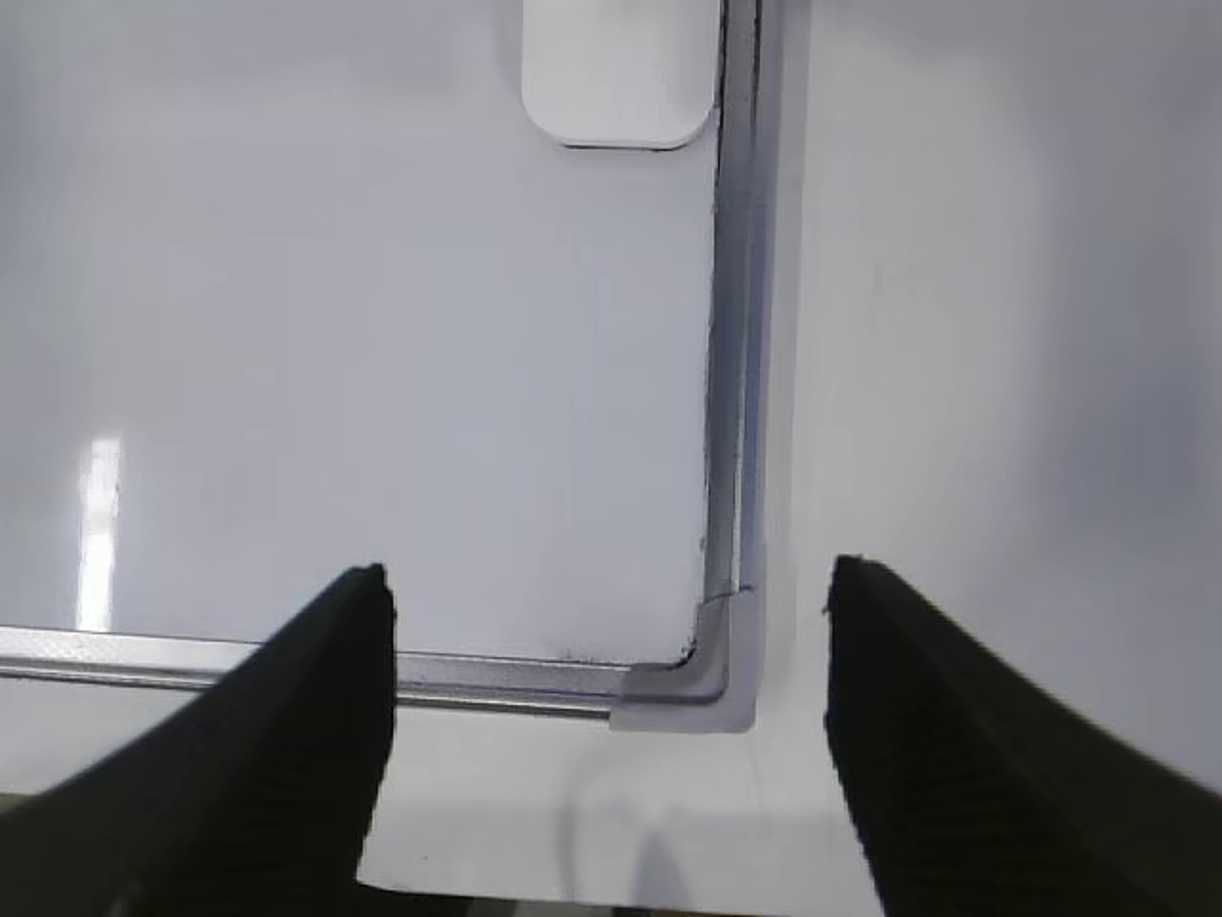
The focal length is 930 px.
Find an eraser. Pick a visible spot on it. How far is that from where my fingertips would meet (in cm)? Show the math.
Where the fingertips would meet: at (606, 620), depth: about 12.1 cm
Eraser: at (623, 77), depth: about 31.5 cm
Forward = object depth - fingertip depth = 31.5 - 12.1 = 19.4 cm
Right of the fingertips: about 0.4 cm
Down from the fingertips: about -14.1 cm
Total distance = sqrt(forward^2 + right^2 + down^2) = sqrt(19.4^2 + 0.4^2 + (-14.1)^2) = 24.0 cm
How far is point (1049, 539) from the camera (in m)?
0.317
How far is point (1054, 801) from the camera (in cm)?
7.0
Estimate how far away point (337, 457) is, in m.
0.336
